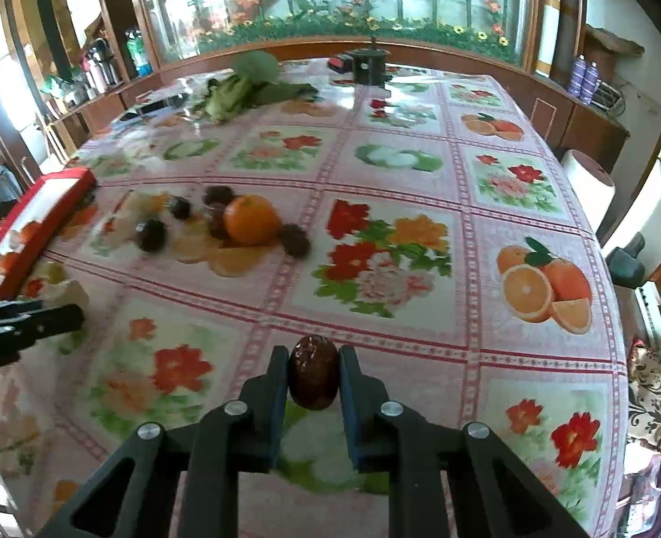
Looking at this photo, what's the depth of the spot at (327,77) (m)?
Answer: 0.435
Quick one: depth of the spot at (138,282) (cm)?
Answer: 18.0
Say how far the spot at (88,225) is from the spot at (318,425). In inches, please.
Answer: 12.2
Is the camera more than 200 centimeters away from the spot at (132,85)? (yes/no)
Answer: no
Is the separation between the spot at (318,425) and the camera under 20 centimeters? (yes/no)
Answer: yes
